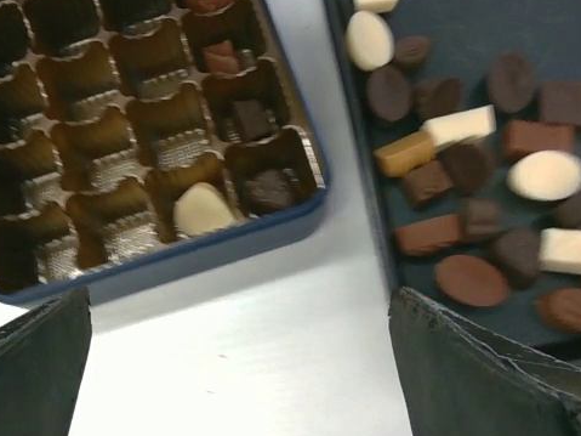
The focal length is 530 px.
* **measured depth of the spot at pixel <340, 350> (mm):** 290
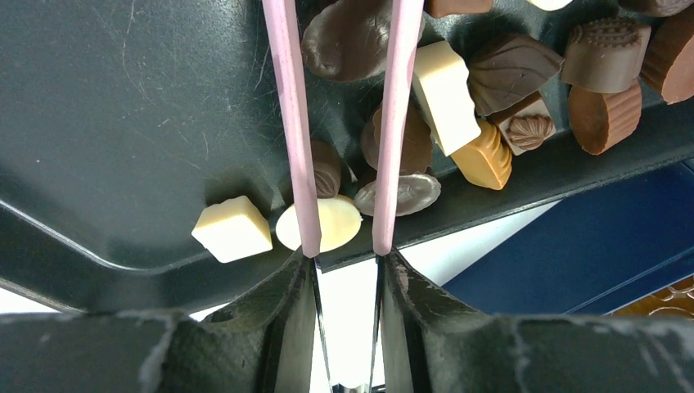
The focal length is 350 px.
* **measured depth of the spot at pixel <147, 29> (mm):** 108
